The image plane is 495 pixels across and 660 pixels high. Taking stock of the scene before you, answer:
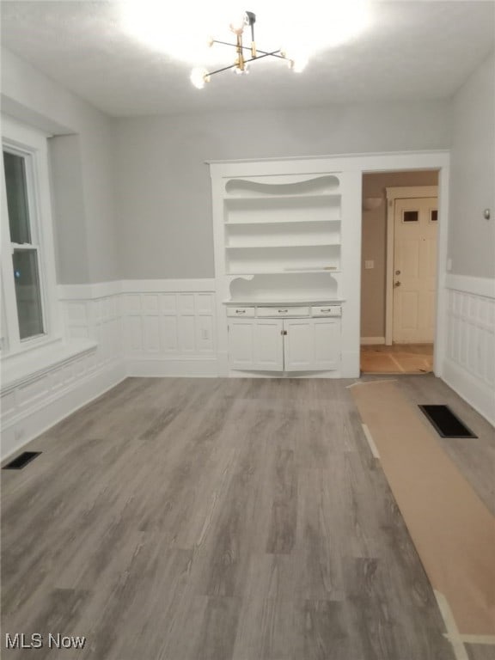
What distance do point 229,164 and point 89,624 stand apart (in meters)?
4.32

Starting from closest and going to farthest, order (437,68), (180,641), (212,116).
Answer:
(180,641) < (437,68) < (212,116)

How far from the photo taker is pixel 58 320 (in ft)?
14.7

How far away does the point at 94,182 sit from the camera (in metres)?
4.63

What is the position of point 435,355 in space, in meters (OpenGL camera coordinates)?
(2.06, -0.28, -4.99)

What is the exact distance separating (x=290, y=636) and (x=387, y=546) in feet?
2.23

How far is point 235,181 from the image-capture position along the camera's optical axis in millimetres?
5090

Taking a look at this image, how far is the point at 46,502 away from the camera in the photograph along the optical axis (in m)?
2.55

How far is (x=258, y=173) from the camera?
4.87m

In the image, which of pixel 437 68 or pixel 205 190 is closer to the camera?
pixel 437 68

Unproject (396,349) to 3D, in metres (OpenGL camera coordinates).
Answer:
(2.10, -0.27, -6.41)

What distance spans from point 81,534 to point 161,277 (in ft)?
10.9

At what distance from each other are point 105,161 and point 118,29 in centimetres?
191

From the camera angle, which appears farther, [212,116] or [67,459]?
[212,116]

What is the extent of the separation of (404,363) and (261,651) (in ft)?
14.8

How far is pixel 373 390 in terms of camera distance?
448 centimetres

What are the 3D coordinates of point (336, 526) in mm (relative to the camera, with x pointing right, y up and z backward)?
(439, -969, -2240)

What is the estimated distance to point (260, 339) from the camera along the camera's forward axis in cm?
503

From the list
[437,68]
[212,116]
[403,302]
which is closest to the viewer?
[437,68]

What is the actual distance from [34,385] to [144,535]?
1.87 m

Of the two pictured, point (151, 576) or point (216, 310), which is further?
point (216, 310)

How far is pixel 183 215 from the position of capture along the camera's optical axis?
5020 millimetres

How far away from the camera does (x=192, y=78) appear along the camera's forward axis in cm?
281
